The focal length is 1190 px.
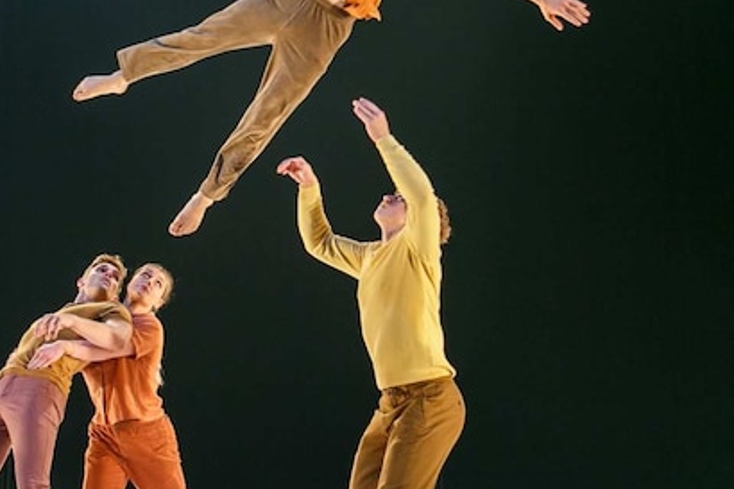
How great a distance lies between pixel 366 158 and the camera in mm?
7425

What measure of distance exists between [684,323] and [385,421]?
12.2 feet

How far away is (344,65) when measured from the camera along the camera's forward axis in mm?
7474

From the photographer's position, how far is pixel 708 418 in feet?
22.7

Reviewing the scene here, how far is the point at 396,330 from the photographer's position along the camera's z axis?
364 centimetres

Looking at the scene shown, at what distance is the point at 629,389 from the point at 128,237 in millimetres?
3201

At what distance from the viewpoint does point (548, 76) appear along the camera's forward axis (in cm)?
730

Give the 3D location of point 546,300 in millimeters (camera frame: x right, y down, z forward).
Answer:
(1061, 325, 7181)

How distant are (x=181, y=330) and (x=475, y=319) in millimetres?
1834

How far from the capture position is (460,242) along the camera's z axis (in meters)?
7.29

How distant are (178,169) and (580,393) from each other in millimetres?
2856

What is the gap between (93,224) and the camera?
24.9 feet

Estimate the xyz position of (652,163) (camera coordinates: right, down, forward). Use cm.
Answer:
(166, -48, 709)

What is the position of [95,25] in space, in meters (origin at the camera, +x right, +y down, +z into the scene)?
(-1.79, -1.45, 7.70)

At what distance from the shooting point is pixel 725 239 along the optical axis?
6.93 metres

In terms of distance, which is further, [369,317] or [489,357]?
[489,357]

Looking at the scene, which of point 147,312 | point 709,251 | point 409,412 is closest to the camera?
point 409,412

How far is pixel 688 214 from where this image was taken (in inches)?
276

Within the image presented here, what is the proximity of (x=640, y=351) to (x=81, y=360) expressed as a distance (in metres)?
4.01

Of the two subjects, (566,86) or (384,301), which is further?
(566,86)

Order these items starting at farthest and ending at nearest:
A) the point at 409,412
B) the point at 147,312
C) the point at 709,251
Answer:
the point at 709,251, the point at 147,312, the point at 409,412

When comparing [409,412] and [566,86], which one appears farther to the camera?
[566,86]

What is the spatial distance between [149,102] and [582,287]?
9.84ft
